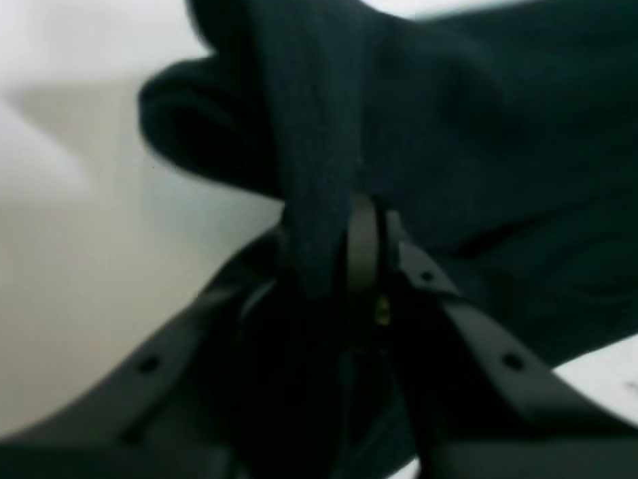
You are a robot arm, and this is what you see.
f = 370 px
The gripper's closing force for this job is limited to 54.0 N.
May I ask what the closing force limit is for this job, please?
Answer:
54.0 N
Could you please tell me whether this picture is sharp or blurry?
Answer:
The picture is quite blurry, with soft edges throughout.
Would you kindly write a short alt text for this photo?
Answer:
A blurry close-up of dark, bunched fabric at a gripper over a pale surface.
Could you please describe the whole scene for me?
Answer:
A dark, bluish-green piece of fabric is bunched and folded across the view, with dark gripper parts at the bottom of the frame. The surface behind it is pale, with whitish and beige areas.
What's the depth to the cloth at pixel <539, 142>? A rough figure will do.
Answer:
~14 centimeters
